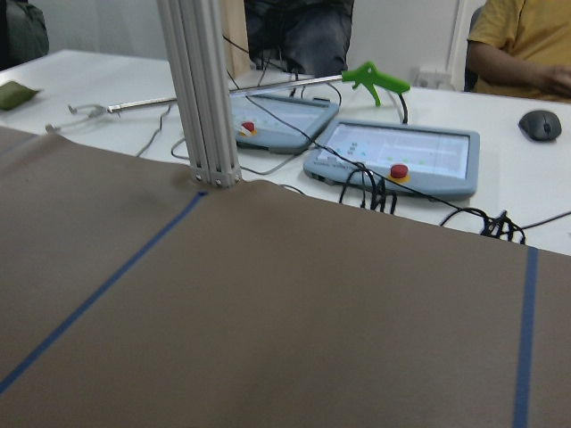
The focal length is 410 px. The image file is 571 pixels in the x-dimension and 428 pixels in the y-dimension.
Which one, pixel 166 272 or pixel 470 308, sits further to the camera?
pixel 166 272

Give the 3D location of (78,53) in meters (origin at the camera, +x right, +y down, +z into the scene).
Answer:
(-0.761, -0.582, 1.509)

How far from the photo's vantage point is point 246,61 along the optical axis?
4.050ft

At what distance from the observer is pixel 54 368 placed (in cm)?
36.2

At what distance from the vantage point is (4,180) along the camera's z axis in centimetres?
62.0

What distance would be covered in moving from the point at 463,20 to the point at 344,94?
1.34 m

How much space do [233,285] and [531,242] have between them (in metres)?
0.45

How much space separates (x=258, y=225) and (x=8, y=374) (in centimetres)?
28.4

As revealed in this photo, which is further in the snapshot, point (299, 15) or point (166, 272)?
point (299, 15)

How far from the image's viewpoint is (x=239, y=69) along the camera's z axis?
121.6 cm

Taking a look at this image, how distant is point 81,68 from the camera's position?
4.499ft

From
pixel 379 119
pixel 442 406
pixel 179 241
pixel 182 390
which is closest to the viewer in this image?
pixel 442 406

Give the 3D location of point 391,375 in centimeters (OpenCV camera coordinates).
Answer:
(8.6, 13.5, 34.0)

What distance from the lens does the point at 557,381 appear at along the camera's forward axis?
328 mm

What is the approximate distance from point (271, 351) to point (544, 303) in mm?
260

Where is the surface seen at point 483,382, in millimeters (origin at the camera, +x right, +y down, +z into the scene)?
(158, 137, 332)

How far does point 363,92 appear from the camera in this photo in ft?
3.50

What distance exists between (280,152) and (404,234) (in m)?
0.41

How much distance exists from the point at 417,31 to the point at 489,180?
5.503ft

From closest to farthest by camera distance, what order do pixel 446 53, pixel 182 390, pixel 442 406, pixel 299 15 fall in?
pixel 442 406 → pixel 182 390 → pixel 299 15 → pixel 446 53

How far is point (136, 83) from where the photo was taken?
4.021ft

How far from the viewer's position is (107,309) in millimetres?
412

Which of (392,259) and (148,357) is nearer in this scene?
(148,357)
